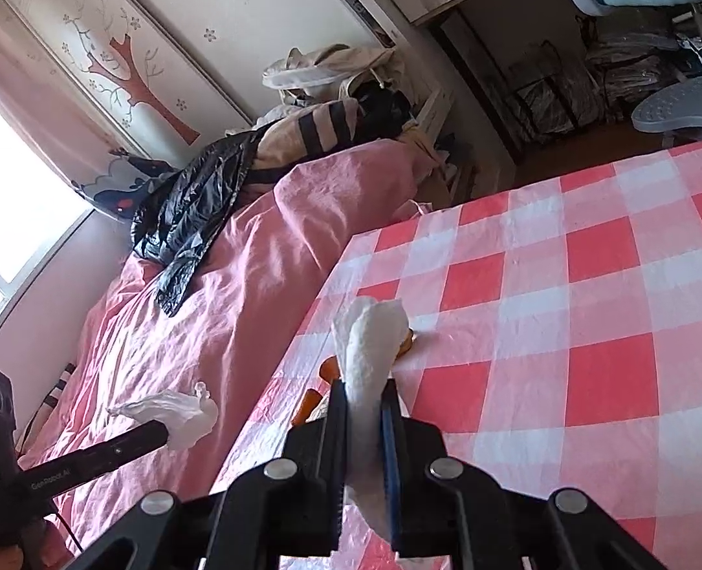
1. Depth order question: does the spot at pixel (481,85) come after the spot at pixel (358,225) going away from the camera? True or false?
True
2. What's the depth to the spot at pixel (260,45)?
1066 millimeters
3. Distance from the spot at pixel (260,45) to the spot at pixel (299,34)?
148 millimeters
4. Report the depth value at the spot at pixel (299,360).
412 millimeters
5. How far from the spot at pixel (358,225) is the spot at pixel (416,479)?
499 millimeters
